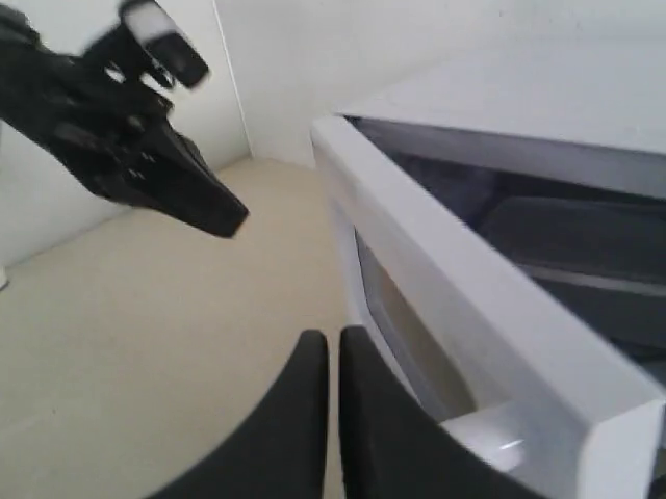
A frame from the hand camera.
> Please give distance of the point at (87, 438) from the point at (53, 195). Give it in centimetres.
54 cm
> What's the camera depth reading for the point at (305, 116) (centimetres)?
96 cm
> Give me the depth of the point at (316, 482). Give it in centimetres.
6 cm
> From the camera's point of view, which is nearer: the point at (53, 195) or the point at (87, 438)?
the point at (87, 438)
